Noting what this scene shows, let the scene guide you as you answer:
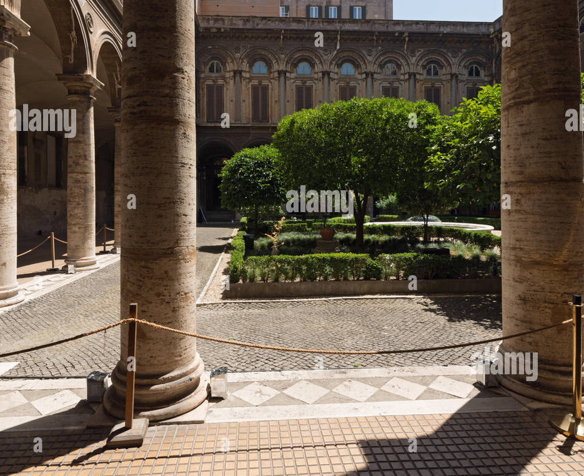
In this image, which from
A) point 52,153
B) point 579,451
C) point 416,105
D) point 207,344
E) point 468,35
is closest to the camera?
point 579,451

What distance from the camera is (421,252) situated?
41.9 ft

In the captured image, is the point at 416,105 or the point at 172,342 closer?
the point at 172,342

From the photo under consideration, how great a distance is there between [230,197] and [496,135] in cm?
1191

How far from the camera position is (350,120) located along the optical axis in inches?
586

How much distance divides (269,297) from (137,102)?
6.44 meters

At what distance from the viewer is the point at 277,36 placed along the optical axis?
34001mm

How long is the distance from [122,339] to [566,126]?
513cm

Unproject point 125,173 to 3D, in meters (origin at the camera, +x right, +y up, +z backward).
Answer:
(-1.66, 0.66, -4.20)

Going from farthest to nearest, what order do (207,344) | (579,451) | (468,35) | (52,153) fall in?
(468,35) → (52,153) → (207,344) → (579,451)

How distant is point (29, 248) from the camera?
20026 millimetres

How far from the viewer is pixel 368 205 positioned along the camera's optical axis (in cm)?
3444

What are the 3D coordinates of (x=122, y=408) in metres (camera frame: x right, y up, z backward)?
(-1.65, -1.67, -4.15)

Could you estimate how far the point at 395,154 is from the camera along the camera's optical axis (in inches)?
557

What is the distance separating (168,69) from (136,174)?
1.10m

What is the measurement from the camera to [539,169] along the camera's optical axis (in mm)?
4142

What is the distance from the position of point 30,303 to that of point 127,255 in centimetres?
657

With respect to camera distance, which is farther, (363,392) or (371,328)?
(371,328)

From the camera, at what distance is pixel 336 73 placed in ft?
114

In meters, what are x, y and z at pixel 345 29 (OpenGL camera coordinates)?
(4.63, 17.74, -33.92)

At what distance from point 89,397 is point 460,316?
6.57 meters

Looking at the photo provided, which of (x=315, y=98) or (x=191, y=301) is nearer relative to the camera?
(x=191, y=301)

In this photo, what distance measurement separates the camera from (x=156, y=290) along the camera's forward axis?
4.19 m
